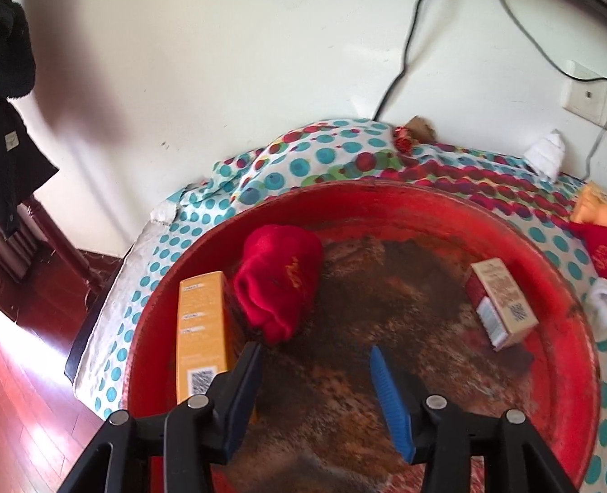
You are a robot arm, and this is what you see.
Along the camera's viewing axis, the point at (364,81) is 36.0 centimetres out.
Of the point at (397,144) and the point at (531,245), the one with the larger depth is the point at (397,144).
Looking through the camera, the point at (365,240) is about 25.2 centimetres away.
